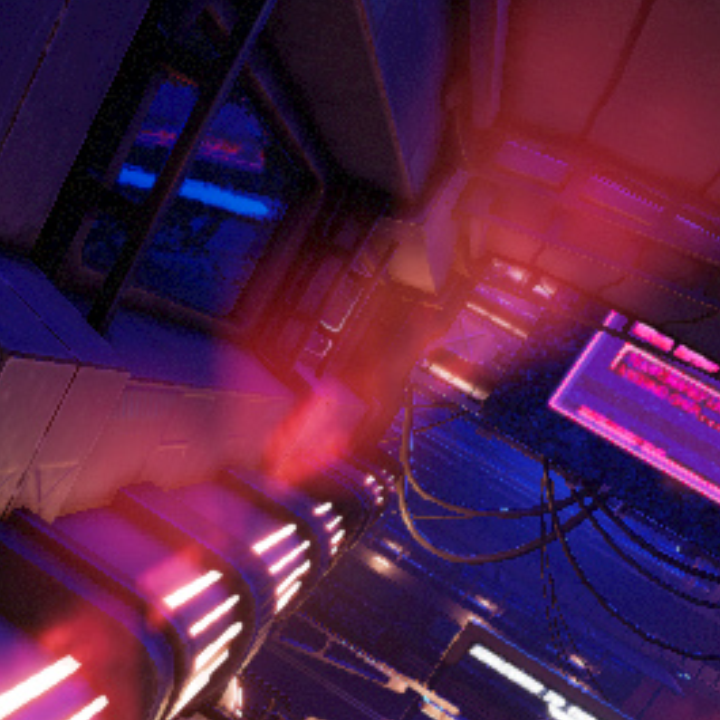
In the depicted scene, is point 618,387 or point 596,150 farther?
point 618,387

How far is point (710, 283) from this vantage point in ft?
28.2

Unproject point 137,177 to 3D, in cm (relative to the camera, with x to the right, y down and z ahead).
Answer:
(-109, -84, 427)

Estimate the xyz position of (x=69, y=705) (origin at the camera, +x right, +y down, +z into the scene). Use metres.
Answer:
(-0.80, 0.95, 2.19)

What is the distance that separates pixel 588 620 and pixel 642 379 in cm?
2514

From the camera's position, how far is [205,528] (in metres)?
4.14

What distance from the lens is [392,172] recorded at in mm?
6249

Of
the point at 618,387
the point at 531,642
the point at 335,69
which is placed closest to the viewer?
the point at 335,69

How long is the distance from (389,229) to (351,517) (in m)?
2.39

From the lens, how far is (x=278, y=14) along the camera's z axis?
4.05 metres

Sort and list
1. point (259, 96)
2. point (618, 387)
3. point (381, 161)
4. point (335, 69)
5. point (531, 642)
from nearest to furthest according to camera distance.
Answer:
point (335, 69) < point (259, 96) < point (381, 161) < point (618, 387) < point (531, 642)

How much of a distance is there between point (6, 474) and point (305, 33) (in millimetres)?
2551

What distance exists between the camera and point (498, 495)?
40.5 meters

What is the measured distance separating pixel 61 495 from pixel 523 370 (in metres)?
15.5

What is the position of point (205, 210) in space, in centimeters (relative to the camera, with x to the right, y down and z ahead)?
(-94, -83, 525)

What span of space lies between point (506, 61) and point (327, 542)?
316 cm

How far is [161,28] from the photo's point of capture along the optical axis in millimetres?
3356

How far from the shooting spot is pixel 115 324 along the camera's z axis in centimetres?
395

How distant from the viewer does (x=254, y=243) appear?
20.9 feet

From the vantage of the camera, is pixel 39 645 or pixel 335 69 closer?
pixel 39 645

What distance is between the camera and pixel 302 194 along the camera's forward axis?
21.9 ft

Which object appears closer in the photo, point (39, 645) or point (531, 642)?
point (39, 645)

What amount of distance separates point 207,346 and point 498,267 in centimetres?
1480
